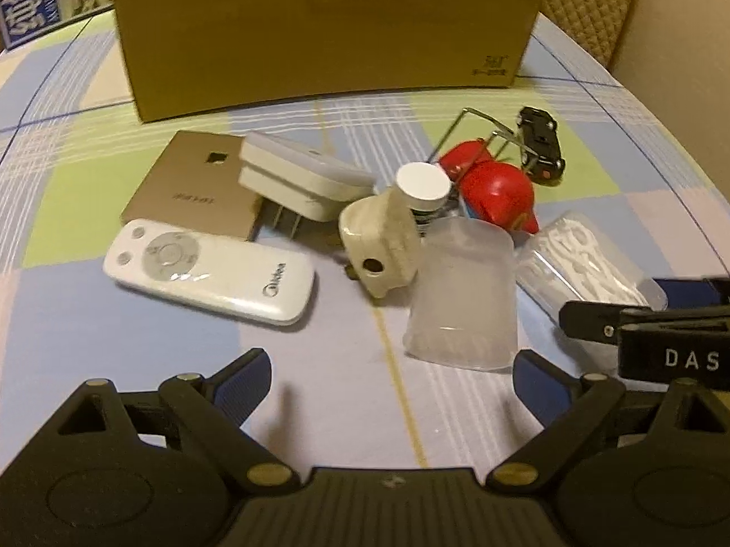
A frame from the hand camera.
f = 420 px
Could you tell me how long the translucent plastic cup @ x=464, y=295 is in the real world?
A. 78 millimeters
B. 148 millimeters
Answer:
A.
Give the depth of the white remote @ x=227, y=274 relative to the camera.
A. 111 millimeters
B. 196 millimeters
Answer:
B.
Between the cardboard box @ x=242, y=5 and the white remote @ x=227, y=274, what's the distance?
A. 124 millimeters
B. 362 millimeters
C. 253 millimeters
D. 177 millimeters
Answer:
D.
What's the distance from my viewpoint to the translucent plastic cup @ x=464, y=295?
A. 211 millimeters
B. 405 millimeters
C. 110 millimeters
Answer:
A.
